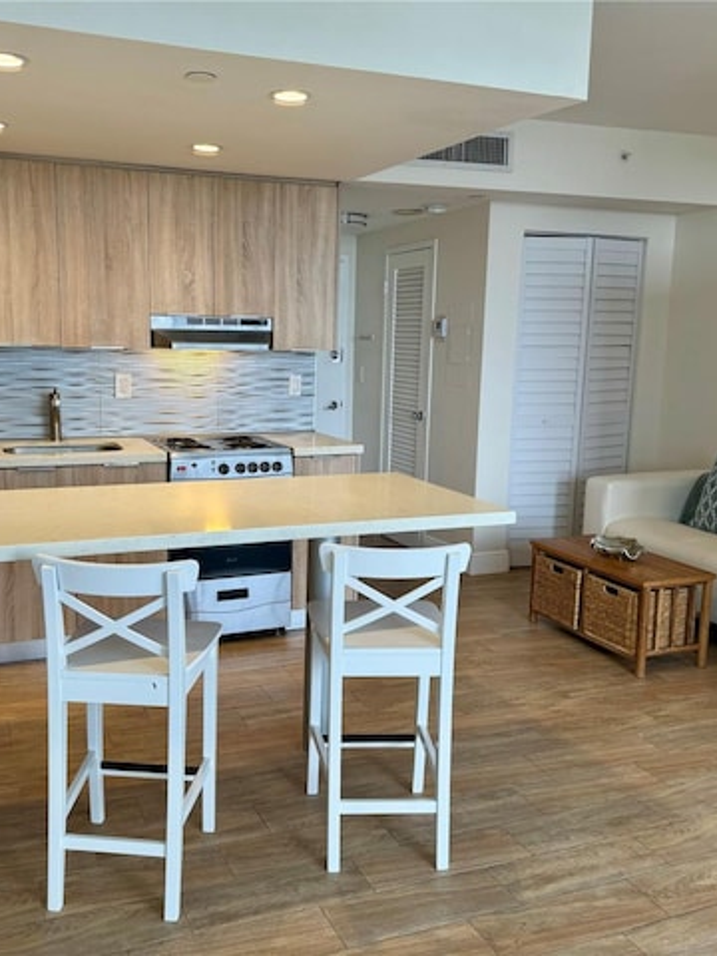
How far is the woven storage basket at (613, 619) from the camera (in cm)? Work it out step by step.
Opposite edges: (586, 574), (632, 654)
Actual size ≈ 43.4 cm
Size in pixels = sqrt((632 - 586)^2 + (654 - 574)^2) = 92 px
Focal length ≈ 860 px
Distance from the camera = focal length * actual size / size in pixels = 860 * 43.4 / 92 = 405.7 cm
